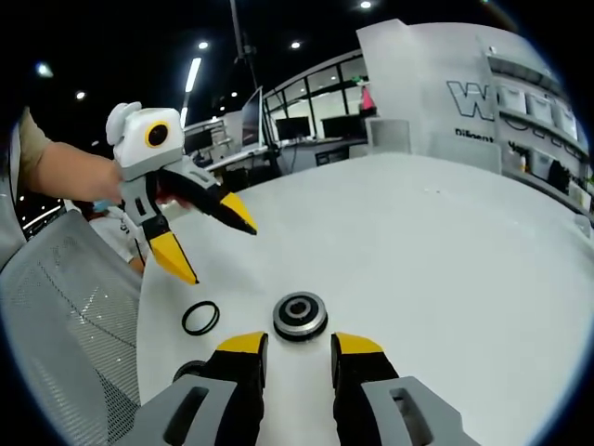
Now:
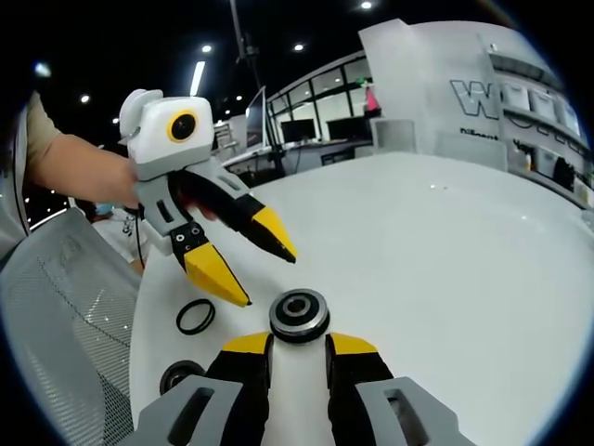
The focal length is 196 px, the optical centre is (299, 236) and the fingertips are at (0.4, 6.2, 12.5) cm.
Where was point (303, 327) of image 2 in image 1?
[304, 327]
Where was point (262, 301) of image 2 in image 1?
[264, 302]
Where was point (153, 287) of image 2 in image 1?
[154, 286]
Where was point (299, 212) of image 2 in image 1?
[294, 213]
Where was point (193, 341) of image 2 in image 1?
[200, 342]
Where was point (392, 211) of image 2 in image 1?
[385, 214]
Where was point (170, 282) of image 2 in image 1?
[169, 281]
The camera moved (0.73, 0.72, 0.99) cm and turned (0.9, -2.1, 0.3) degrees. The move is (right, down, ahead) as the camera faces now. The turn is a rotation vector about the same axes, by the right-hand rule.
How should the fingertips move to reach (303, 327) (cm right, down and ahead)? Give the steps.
In image 1: (304, 327)
Lens distortion: small
Without the rotation = (304, 327) rotated by (-0.9, 2.1, -0.3) degrees = (312, 331)
Shift in x = 312 - 303 = 9 px, too small to triangulate
Estimated depth ≈ 11.5 cm
Right of the camera ≈ 0.2 cm
Down from the camera ≈ 5.8 cm
From the fingertips = (right, down, depth) - fingertips = (0.2, 5.8, 11.5) - (0.4, 6.2, 12.5) = (-0.2, -0.4, -1.0) cm
Would the fingertips close on that exact spot? yes
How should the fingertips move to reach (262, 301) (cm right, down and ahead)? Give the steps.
In image 1: (264, 302)
Lens distortion: small
Without the rotation = (264, 302) rotated by (-0.9, 2.1, -0.3) degrees = (272, 305)
Shift in x = 272 - 262 = 10 px
Pixels from centre = 272 - 299 = -27 px
Depth = (focal length · move right - pixels from centre · move ahead) / shift = (196 · 0.73 - (-27) · 0.99) / 10 = (143.08 - (-26.73)) / 10 = 169.81 / 10 = 17.0 cm
Right of the camera ≈ -3.4 cm
Down from the camera ≈ 5.9 cm
From the fingertips = (right, down, depth) - fingertips = (-3.4, 5.9, 17.0) - (0.4, 6.2, 12.5) = (-3.8, -0.3, 4.5) cm
Would the fingertips close on that exact spot? no
